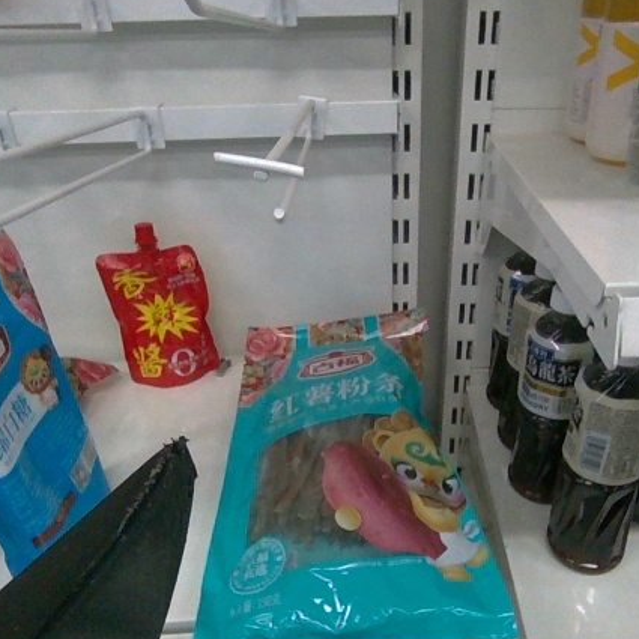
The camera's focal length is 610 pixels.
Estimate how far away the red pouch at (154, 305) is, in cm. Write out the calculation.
Physical span ≈ 9.4 cm
Edge pixels: (115, 318), (206, 289)
Span in the image = √((206 − 115)² + (318 − 289)²) = 96 px
Distance from the camera = focal length × physical span / span in the image = 610 × 9.4 / 96 = 59.7 cm
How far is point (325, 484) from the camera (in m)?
0.451
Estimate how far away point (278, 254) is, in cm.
64.6
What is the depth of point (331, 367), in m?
0.597
